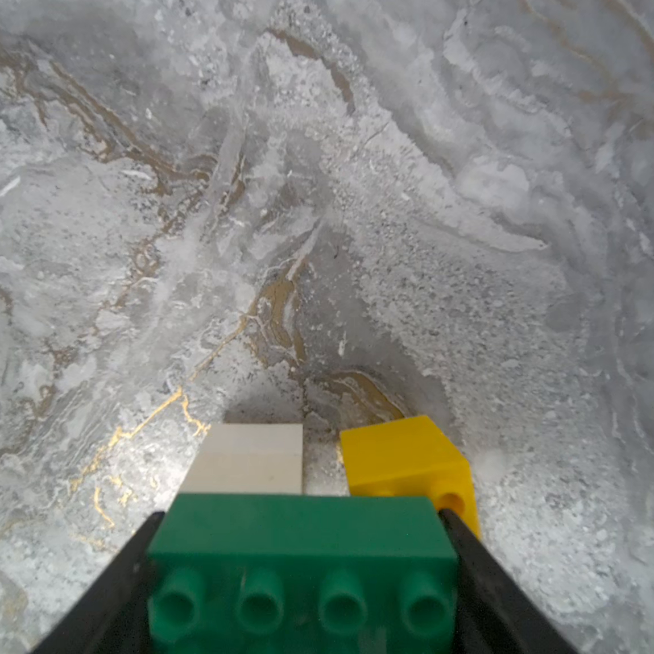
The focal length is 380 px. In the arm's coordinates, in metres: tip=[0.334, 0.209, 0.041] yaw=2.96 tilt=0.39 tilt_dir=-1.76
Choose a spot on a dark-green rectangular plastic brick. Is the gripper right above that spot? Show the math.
Dark-green rectangular plastic brick: at (296, 579)
Spot straight below the gripper: (307, 472)
Error right in the picture: about -0.002 m
Error up in the picture: about 0.009 m (measured parallel to the ground, though from here the point appears below the landing spot)
Picture right, in the arm's axes = (cos(yaw), sin(yaw)) = (cos(2.96), sin(2.96)) = (-0.984, 0.181)
Picture up, in the arm's axes = (-sin(yaw), cos(yaw)) = (-0.181, -0.984)
Move = error right * picture right + error up * picture up = -0.002 * (-0.984, 0.181) + 0.009 * (-0.181, -0.984) = (0.000, -0.009) m
Target = tip + move = (0.334, 0.209) + (0.000, -0.009) = (0.334, 0.200) m
Distance to move = sqrt(0.000^2 + (-0.009)^2) = 0.009 m
Lined up (within 0.02 m)? 0.009 < 0.02, so yes
